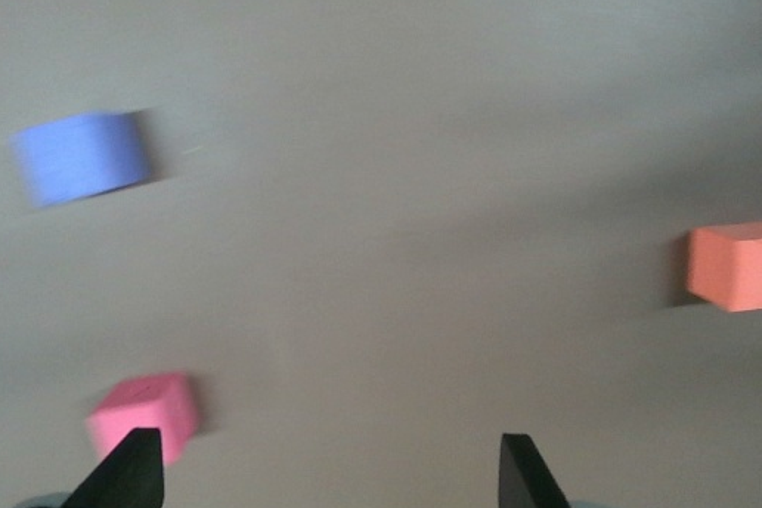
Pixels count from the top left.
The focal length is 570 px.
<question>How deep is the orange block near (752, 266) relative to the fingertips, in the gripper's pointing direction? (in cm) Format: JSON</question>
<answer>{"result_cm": 29.4}</answer>
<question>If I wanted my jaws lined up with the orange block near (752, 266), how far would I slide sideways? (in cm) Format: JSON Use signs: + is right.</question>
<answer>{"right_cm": 31.8}</answer>
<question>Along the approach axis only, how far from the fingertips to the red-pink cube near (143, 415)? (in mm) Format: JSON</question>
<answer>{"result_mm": 309}</answer>
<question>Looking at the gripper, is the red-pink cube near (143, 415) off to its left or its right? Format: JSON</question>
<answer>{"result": "left"}</answer>
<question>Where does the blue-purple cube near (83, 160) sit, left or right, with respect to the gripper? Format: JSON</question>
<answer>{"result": "left"}</answer>
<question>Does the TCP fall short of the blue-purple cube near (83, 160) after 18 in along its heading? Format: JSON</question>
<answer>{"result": false}</answer>
